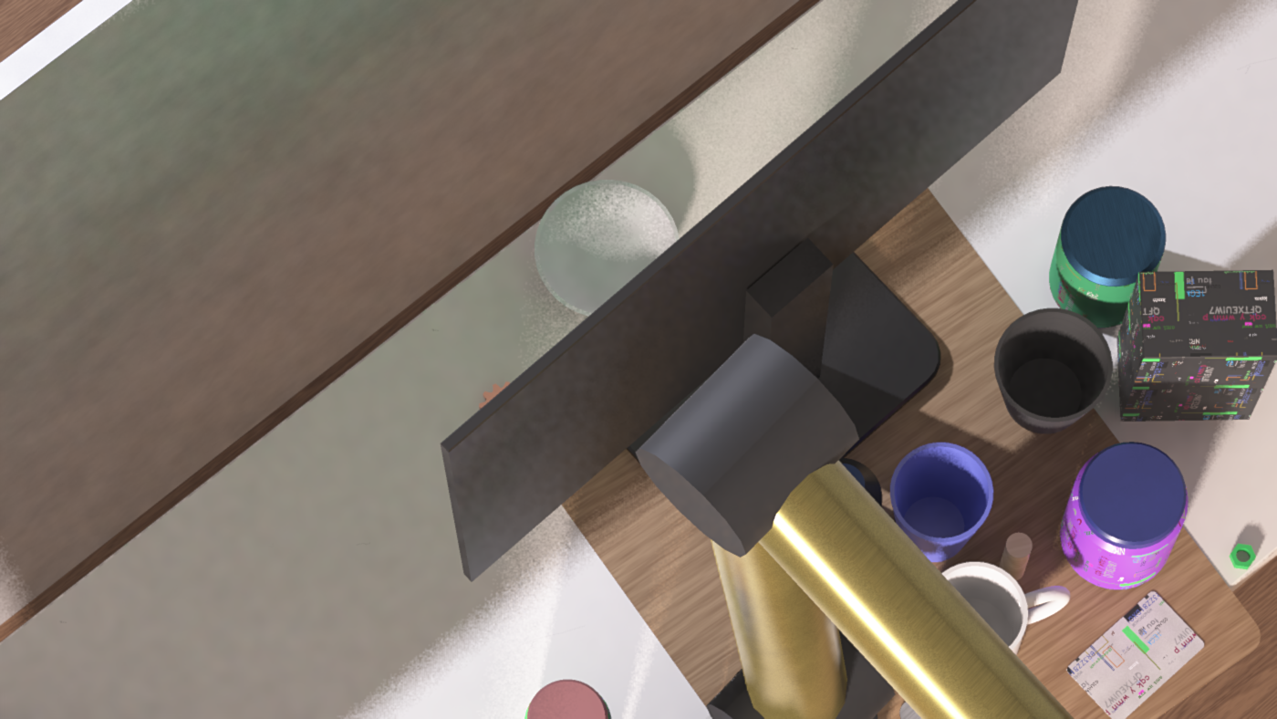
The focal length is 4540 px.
Q: Report the depth value at the box located at 1197,345.
A: 310 cm
Q: distance camera point 845,349
A: 326 cm
Q: Which is at less depth: point 1177,522 or point 581,171?
A: point 1177,522
Q: Identify whichever of point 917,601 and point 1063,350 lies farther from the camera.
A: point 1063,350
